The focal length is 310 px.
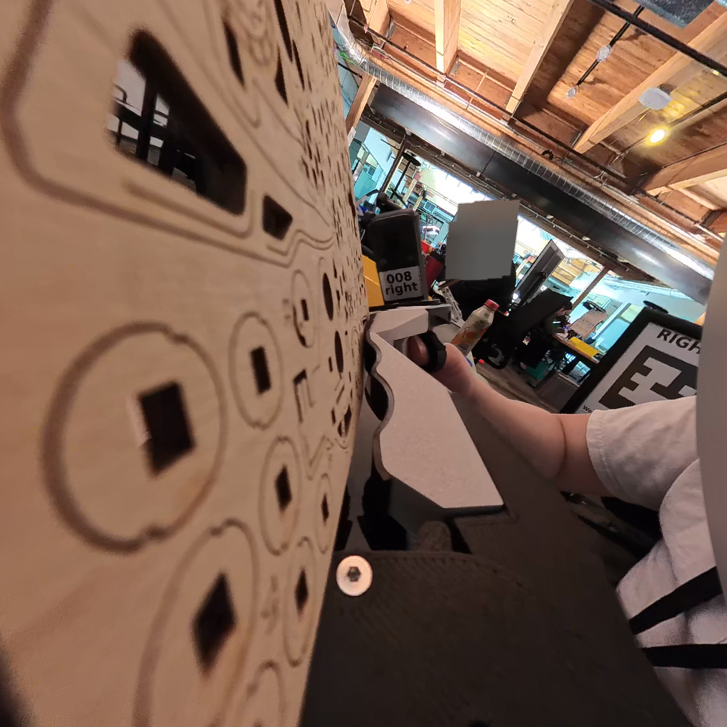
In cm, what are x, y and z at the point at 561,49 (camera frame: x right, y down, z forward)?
(223.9, -355.0, 345.1)

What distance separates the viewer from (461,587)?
4.9 centimetres

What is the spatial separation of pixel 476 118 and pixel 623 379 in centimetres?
571.8

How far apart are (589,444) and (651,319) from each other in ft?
1.555

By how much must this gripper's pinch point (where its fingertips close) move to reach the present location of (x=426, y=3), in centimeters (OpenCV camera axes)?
(84.4, -483.2, 395.5)

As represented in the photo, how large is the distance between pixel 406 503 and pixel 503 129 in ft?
20.602

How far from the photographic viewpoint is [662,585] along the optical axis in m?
0.264

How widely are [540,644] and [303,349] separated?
5.7 cm

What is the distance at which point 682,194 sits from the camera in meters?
4.337

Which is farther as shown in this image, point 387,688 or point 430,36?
point 430,36

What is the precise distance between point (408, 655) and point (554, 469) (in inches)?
16.66

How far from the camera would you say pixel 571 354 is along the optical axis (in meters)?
4.353

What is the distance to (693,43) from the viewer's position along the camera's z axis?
231.5 centimetres

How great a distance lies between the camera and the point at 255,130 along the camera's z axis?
0.144 feet

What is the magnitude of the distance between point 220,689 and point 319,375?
0.148ft

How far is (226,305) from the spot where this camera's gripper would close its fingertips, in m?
0.118

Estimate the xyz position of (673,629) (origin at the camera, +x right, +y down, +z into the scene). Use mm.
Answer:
(239, 205, 235)

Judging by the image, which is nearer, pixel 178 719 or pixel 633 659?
pixel 178 719

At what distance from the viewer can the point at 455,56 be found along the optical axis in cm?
463.5

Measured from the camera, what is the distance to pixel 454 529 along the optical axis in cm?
6.1

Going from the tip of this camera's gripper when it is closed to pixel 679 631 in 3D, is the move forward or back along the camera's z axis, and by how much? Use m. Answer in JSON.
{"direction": "forward", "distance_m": 0.078}

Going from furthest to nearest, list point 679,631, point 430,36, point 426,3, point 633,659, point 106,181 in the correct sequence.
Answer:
1. point 430,36
2. point 426,3
3. point 679,631
4. point 633,659
5. point 106,181

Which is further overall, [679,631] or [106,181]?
[679,631]

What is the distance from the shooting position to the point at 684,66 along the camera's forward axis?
8.522 feet

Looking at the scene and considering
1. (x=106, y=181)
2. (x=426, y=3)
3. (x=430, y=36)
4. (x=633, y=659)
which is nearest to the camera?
(x=106, y=181)

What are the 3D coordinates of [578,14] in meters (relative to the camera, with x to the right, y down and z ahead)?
(2.093, -3.396, 2.965)

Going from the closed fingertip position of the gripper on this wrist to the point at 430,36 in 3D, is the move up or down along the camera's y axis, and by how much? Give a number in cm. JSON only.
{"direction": "up", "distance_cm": 494.8}
